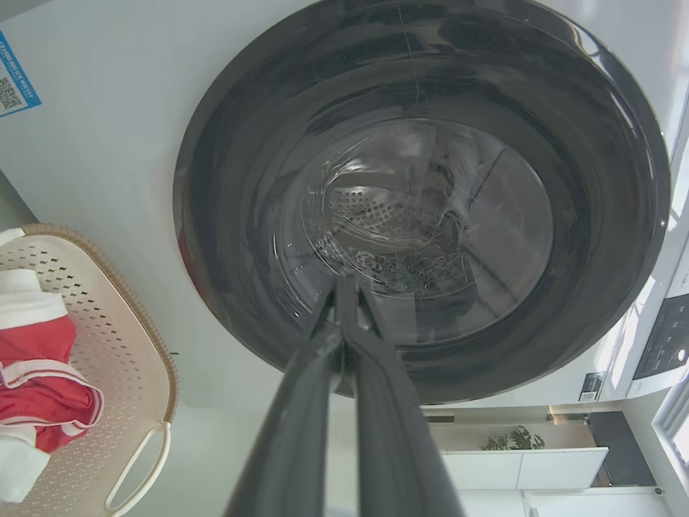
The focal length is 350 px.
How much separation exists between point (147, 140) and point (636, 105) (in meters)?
0.430

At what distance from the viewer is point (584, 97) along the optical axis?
0.262 metres

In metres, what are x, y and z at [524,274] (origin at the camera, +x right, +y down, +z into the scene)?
(0.202, 0.018, 0.390)

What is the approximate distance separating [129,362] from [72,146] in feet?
0.900

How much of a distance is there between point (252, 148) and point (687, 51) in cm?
36.2

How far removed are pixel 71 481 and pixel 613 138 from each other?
64.6cm

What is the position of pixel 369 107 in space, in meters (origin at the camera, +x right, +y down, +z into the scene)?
(0.024, -0.138, 0.323)

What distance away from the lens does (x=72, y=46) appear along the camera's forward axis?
0.318 m

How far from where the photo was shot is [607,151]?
278 millimetres

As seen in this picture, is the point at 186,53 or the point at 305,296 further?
the point at 305,296

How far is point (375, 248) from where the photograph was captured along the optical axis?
1.475ft

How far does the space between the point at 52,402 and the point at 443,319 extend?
475 mm

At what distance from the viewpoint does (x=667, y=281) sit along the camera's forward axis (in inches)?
14.77

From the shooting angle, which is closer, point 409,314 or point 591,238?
point 591,238

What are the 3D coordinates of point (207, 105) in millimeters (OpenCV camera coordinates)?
(-120, -134, 306)

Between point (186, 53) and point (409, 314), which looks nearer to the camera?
point (186, 53)

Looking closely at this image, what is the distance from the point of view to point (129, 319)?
1.386 feet

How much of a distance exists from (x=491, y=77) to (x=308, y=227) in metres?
0.239

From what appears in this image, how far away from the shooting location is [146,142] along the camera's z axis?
35.7 centimetres

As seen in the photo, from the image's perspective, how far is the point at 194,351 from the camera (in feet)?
1.746

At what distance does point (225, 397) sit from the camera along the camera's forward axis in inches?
23.65
